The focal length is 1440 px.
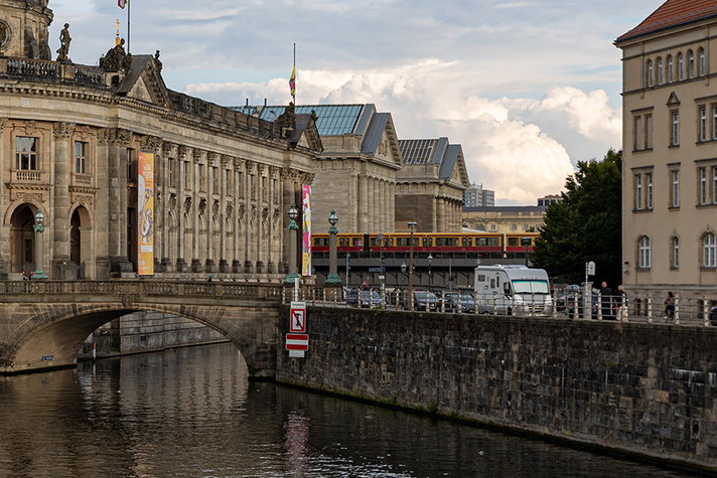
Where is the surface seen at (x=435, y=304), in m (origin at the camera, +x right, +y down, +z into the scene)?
(3.81, 3.30, 73.55)

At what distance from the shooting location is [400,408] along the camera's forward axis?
67.3m

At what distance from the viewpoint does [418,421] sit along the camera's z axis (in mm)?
63656

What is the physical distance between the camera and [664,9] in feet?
268

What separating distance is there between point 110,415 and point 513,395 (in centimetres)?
1904

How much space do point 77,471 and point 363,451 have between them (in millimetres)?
11291

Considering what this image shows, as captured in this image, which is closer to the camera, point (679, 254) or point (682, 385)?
point (682, 385)

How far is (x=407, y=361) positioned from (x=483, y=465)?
1662 cm

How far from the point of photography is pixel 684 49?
78.4 meters

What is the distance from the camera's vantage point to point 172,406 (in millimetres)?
70913

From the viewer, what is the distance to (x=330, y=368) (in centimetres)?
7544

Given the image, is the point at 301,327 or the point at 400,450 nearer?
the point at 400,450

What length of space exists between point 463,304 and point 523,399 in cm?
1256

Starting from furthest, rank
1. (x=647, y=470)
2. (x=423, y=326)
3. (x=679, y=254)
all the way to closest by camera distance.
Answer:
(x=679, y=254) → (x=423, y=326) → (x=647, y=470)

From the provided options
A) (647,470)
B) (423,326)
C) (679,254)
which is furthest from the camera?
(679,254)

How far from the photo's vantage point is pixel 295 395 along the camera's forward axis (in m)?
75.1

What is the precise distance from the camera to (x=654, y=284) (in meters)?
80.6

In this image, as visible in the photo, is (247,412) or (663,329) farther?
(247,412)

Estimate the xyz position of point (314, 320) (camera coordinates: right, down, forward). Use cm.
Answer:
(-239, 440, 7794)

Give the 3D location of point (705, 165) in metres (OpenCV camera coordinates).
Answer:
(17.65, -3.78, 76.45)

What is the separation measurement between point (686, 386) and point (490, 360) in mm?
12812

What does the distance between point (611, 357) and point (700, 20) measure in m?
28.9

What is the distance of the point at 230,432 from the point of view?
60621 millimetres
